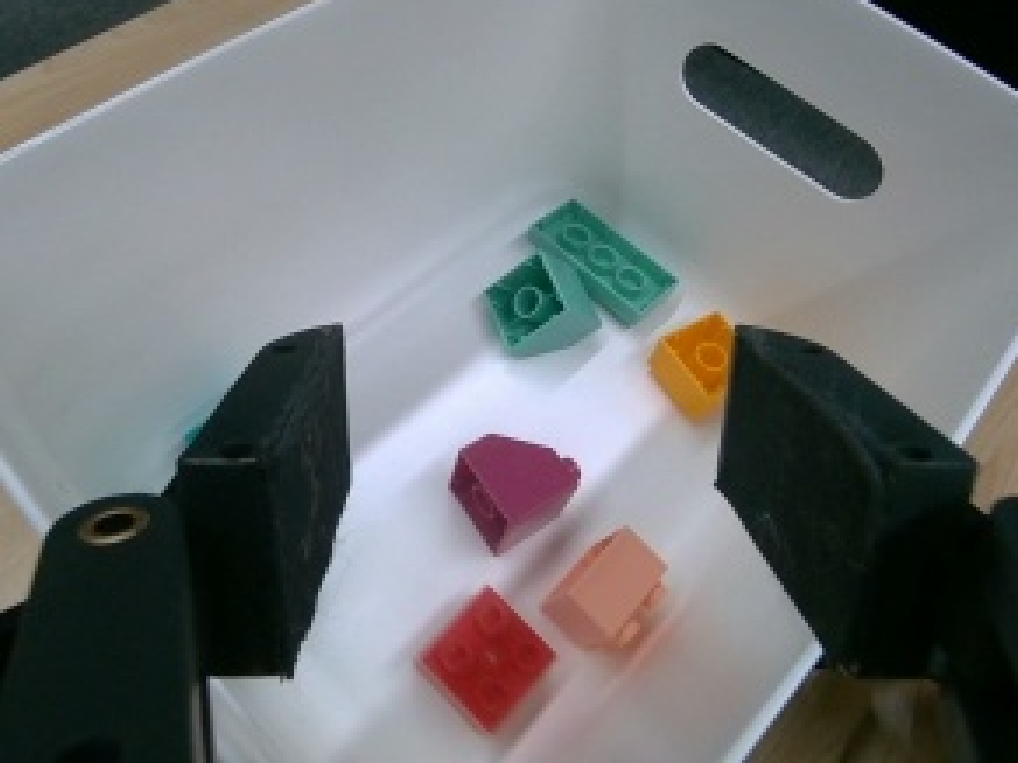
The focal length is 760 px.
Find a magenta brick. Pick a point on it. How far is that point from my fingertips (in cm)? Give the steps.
Where the fingertips would meet: at (527, 394), depth ≈ 11.4 cm
Magenta brick: at (515, 481), depth ≈ 25.3 cm
Forward = object depth - fingertip depth = 25.3 - 11.4 = 13.9 cm
Right of the fingertips ≈ 0.8 cm
Down from the fingertips ≈ 3.8 cm
Distance = √(forward² + right² + down²) = √(13.9² + 0.8² + 3.8²) = 14.4 cm
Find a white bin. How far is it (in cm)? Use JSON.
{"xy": [316, 180], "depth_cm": 24.5}
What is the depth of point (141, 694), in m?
0.050
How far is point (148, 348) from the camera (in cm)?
22.7
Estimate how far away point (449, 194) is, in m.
0.313
